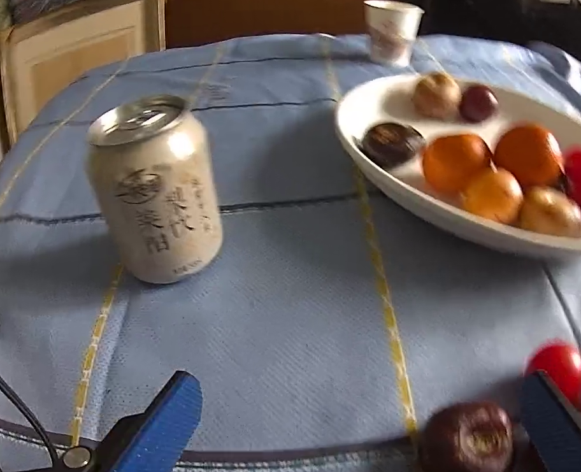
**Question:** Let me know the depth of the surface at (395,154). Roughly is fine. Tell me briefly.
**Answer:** 26 centimetres or so.

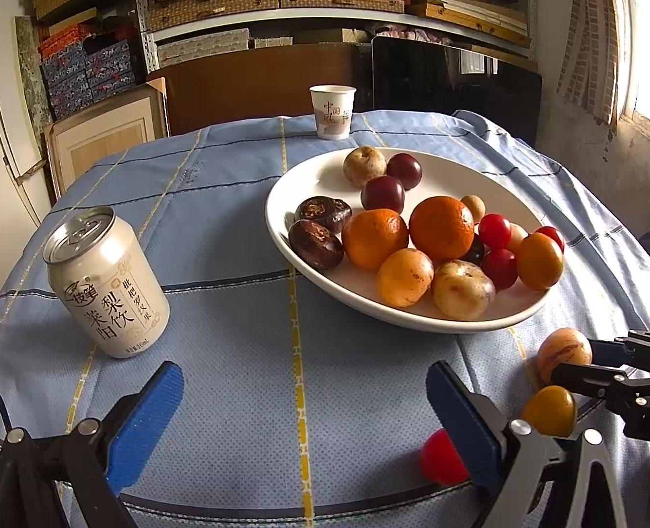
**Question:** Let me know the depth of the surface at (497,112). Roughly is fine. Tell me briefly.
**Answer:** 115 centimetres or so.

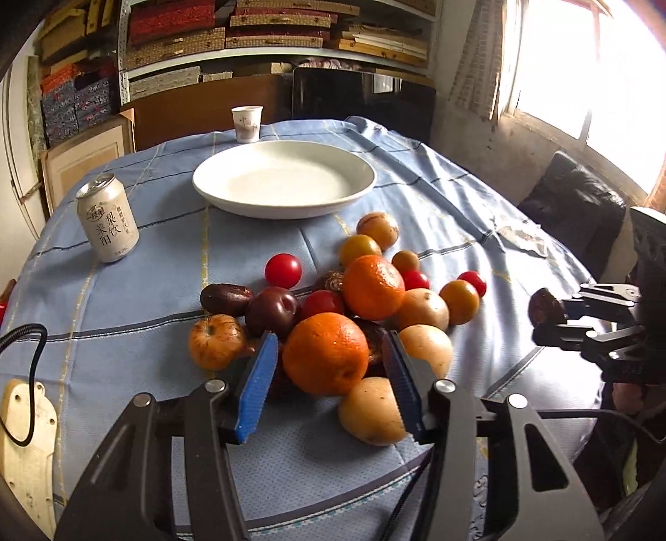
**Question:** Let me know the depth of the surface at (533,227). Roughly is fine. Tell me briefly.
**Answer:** 34 centimetres or so.

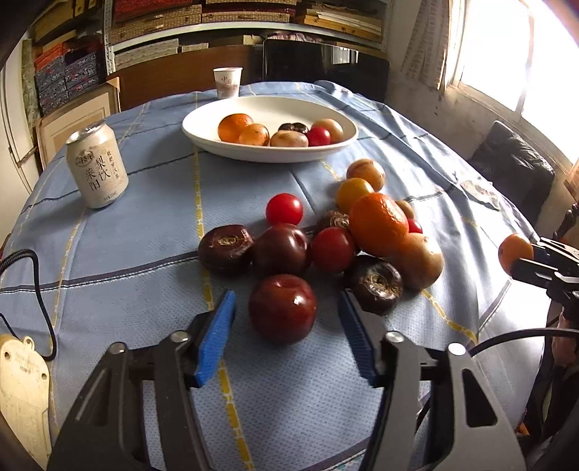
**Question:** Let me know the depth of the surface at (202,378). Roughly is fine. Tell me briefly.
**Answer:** 6 centimetres or so.

